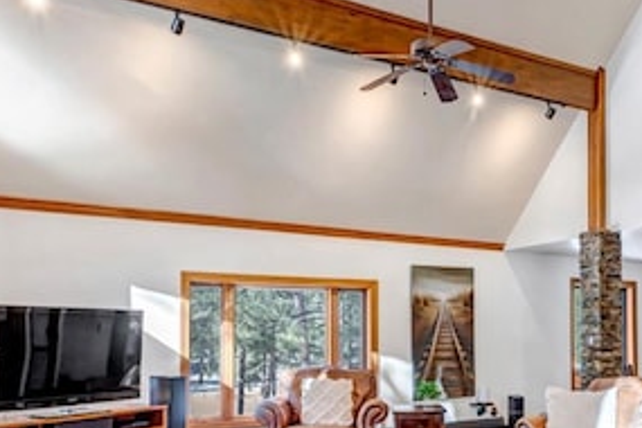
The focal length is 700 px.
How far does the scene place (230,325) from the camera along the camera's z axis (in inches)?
285

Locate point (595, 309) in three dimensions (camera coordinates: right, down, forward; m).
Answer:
(2.77, 0.95, 6.63)

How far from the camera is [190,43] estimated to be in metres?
5.89

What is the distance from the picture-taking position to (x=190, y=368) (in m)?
6.98

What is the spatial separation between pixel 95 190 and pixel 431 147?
10.3ft

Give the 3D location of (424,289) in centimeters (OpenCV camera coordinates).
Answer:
(121, 88, 799)

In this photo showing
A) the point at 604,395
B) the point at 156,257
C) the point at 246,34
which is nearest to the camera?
the point at 604,395

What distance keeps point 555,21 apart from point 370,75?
1.80 metres

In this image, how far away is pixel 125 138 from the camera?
6342 mm

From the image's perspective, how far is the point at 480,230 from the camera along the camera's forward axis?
8.20 metres

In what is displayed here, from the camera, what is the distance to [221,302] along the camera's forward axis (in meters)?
7.27

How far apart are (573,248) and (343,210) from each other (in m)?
2.84

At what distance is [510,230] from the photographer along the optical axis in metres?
8.33

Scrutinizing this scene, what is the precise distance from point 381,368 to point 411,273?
1.14 m

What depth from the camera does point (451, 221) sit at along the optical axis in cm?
797

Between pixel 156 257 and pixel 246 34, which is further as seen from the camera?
pixel 156 257

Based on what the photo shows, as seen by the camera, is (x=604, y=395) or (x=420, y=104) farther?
(x=420, y=104)

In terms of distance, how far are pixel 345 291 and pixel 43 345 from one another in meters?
3.07

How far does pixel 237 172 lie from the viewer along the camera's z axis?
686 centimetres

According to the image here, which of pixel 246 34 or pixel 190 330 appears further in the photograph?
pixel 190 330

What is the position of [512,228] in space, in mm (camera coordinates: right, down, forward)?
(2342, 175, 8311)

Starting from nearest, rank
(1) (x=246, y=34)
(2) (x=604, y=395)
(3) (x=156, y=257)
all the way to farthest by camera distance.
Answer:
(2) (x=604, y=395), (1) (x=246, y=34), (3) (x=156, y=257)

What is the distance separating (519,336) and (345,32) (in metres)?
4.46
